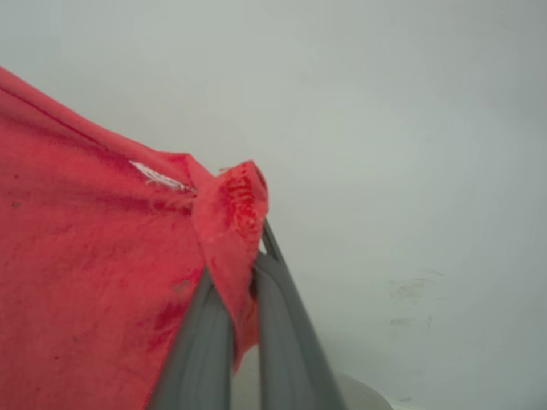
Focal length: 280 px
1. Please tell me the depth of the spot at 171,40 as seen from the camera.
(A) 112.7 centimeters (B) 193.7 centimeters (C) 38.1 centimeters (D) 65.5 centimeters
(C)
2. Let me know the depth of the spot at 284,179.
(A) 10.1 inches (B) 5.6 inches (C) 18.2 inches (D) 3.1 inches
(C)
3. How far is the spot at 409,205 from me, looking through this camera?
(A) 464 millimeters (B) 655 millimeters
(A)
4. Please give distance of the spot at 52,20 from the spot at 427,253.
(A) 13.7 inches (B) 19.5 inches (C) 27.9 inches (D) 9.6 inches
(C)
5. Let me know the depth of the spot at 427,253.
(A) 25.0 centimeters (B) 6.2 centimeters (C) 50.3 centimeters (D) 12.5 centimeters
(C)
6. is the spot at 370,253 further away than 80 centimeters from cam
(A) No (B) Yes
(A)
